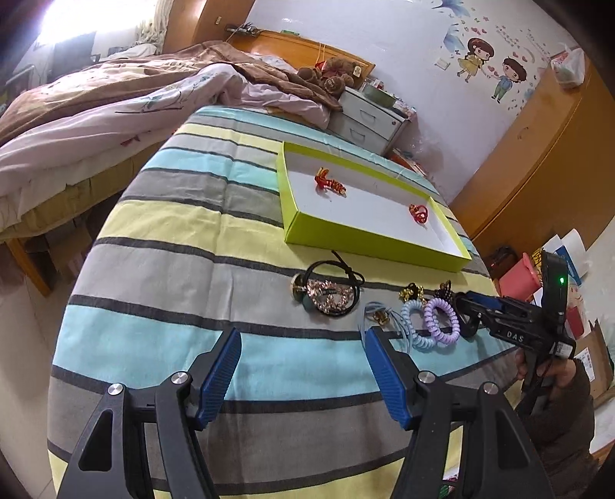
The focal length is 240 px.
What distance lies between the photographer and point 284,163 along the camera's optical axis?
22.9 centimetres

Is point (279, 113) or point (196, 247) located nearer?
point (196, 247)

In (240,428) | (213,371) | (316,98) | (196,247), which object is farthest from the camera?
(316,98)

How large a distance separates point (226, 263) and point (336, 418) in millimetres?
133

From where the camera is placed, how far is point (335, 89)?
106.8cm

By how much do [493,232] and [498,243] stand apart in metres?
0.066

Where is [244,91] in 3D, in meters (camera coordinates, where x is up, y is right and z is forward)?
(0.687, -0.234, 0.706)

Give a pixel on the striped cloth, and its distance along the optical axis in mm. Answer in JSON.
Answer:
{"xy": [184, 245], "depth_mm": 157}

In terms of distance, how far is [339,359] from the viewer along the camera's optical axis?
157 mm

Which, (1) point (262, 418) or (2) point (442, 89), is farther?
(2) point (442, 89)

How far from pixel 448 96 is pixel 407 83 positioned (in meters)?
0.313

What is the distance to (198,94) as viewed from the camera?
0.483m

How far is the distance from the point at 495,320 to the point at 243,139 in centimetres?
39.8

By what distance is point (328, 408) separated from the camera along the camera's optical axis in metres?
0.131

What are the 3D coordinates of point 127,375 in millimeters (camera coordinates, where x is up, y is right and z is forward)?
(-58, -97, 92)

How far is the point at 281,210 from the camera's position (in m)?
0.227

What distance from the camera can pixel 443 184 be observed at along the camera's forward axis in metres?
1.503

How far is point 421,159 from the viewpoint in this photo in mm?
1474
